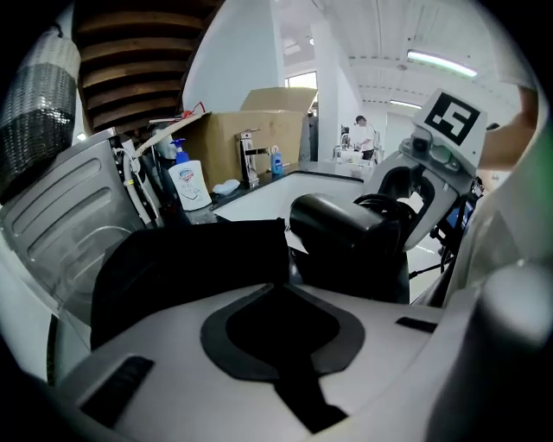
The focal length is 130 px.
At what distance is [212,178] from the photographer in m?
0.48

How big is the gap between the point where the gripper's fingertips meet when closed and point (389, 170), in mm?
186

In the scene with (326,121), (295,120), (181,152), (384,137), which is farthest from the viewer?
(384,137)

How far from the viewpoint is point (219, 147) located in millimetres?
384

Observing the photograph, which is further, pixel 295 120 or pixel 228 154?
pixel 295 120

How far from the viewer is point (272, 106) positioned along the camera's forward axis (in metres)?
0.70

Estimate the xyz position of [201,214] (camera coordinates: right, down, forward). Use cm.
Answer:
(-17.5, -1.4, 27.7)

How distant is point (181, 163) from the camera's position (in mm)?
241

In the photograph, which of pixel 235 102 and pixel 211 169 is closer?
pixel 211 169

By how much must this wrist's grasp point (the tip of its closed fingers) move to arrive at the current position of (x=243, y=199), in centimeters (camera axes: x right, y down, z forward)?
(-11.0, -11.6, 26.9)

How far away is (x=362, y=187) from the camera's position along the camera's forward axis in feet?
1.41

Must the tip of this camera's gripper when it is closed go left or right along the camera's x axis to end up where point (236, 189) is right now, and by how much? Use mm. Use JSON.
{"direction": "left", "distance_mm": 139}

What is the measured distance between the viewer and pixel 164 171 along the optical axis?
0.92m

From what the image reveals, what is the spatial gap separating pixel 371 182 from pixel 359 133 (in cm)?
395.8

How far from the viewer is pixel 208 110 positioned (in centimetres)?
111.5

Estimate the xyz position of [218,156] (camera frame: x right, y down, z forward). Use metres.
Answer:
(-0.208, -0.225, 0.409)

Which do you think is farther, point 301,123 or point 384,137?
point 384,137

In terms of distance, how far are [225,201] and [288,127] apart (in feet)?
1.65

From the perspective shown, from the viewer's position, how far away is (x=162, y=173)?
3.072ft

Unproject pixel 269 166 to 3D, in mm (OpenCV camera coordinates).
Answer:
(-38, -248, 566)

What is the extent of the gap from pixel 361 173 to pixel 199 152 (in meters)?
0.69

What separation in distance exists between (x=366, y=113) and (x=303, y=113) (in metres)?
3.91

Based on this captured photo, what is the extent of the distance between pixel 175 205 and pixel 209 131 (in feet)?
2.00

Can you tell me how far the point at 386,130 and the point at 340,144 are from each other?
2.62 m

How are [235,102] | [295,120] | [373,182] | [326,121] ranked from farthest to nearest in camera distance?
[326,121] → [235,102] → [295,120] → [373,182]

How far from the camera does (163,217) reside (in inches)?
11.11
